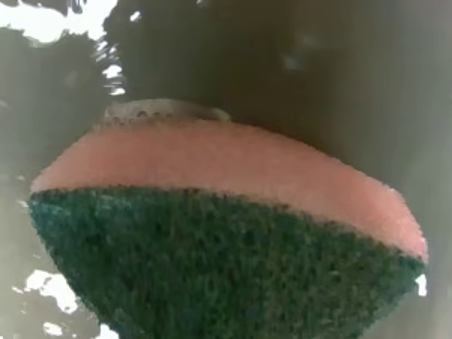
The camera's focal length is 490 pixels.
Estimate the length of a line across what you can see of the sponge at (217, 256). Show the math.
True size ≈ 4.6 cm
Opposite edges: (111, 327), (351, 169)
Size in pixels = sqrt((351 - 111)^2 + (327 - 169)^2) = 287 px
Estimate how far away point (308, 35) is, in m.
0.080
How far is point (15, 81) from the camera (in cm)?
8.3
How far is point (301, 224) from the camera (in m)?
0.064
